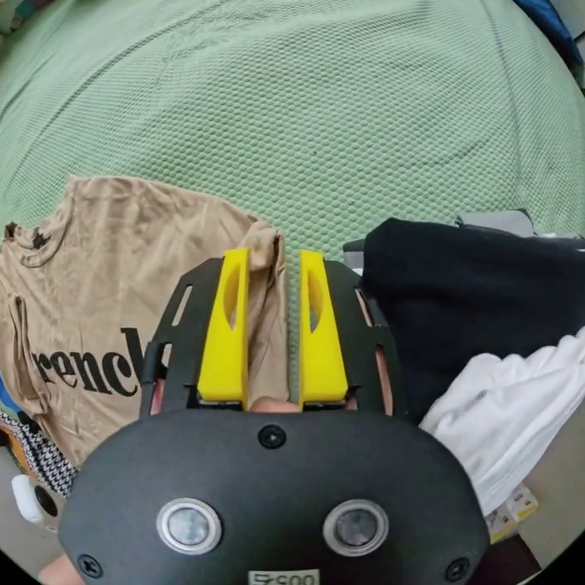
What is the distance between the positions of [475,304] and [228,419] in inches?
4.92

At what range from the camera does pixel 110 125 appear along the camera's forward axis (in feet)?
0.563

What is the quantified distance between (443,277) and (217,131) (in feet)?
0.705

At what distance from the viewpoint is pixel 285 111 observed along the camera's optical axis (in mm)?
168

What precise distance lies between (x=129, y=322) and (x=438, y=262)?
0.273 metres

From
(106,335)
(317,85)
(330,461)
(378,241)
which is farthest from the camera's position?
(106,335)

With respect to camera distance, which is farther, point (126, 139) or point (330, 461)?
point (126, 139)

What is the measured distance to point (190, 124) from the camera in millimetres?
171

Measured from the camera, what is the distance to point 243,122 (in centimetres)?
17.1

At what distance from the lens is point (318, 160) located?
0.577 ft

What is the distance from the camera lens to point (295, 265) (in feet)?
0.624

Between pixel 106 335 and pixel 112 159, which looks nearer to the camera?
pixel 112 159

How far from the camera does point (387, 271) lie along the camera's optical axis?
114 mm

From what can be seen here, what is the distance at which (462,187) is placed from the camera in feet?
0.562

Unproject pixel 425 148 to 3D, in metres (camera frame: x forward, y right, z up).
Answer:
(0.168, 0.128, 0.129)

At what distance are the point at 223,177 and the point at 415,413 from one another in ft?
0.758

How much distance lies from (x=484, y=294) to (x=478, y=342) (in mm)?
27

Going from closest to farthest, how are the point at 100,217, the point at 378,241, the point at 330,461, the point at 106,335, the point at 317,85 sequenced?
the point at 330,461, the point at 378,241, the point at 317,85, the point at 100,217, the point at 106,335

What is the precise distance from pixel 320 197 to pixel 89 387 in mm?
387

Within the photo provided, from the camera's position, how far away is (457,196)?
17.3cm

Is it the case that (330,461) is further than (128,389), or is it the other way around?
(128,389)

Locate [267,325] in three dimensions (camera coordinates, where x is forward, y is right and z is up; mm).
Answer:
(198, -21, -29)

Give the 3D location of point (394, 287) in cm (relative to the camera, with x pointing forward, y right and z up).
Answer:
(11.4, 5.3, 0.2)
